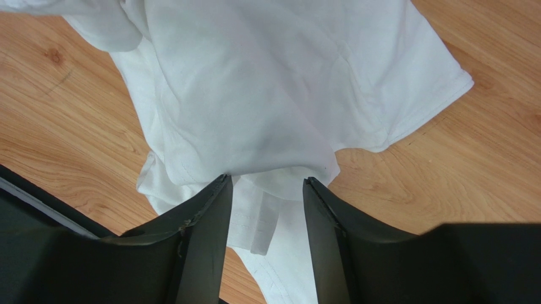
Distance from the claw tips to the white t-shirt at (254,94) is estimated at 0.047 metres.
